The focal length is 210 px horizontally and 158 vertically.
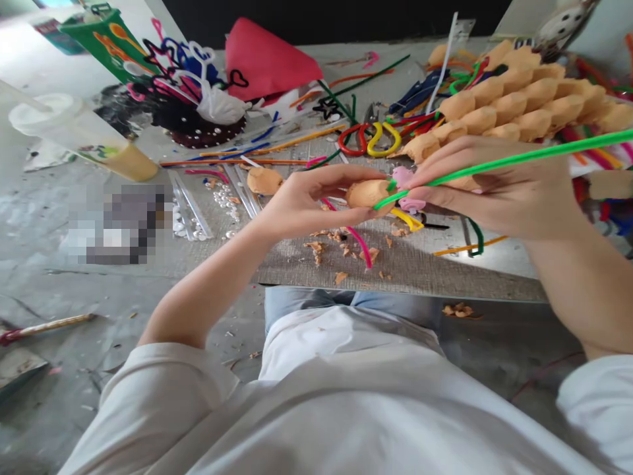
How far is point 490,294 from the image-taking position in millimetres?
245

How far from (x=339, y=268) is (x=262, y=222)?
0.439ft

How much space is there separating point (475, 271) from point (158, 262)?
19.06 inches

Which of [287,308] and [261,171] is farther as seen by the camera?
[287,308]

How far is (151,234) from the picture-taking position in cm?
36.7

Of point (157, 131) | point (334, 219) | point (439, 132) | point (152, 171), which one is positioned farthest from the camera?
point (157, 131)

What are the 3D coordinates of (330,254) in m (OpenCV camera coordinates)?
(0.021, 0.032, 0.290)

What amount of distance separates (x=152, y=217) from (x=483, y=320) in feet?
4.63

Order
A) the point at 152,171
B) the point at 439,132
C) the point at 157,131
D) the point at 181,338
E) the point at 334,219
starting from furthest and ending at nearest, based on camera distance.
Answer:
the point at 157,131 > the point at 152,171 > the point at 439,132 > the point at 181,338 > the point at 334,219

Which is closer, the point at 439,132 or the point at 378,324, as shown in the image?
the point at 439,132

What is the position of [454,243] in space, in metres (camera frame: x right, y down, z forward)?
(0.190, 0.011, 0.279)

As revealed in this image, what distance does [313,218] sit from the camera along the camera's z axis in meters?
0.19

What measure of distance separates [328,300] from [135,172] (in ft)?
1.77

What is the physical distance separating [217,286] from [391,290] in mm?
211

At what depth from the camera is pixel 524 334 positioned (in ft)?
3.23

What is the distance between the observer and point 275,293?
620 mm

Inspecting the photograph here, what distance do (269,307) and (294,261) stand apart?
0.36 meters

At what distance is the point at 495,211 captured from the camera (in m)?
0.14

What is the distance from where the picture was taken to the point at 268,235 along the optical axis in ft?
0.68

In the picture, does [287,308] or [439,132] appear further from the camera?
[287,308]

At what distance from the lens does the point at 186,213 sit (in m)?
0.36

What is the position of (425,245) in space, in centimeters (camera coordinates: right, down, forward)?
(15.3, 1.5, 28.2)

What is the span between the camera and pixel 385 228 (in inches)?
11.76
